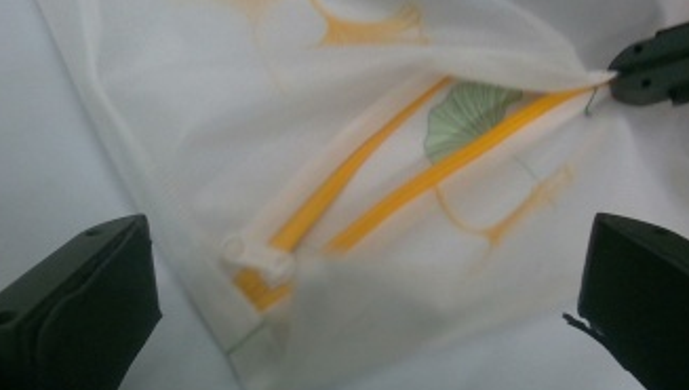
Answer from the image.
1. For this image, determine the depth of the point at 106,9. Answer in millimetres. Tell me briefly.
The distance from the camera to the point at 106,9 is 143 mm.
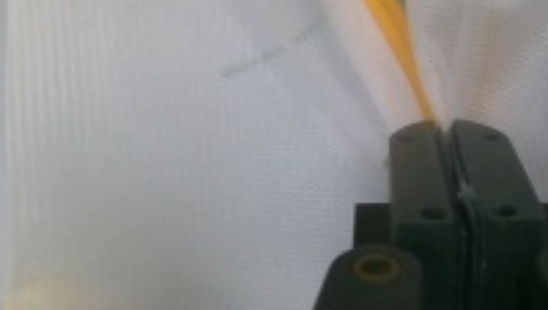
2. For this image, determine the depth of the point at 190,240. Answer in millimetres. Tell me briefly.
The distance from the camera to the point at 190,240 is 111 mm.
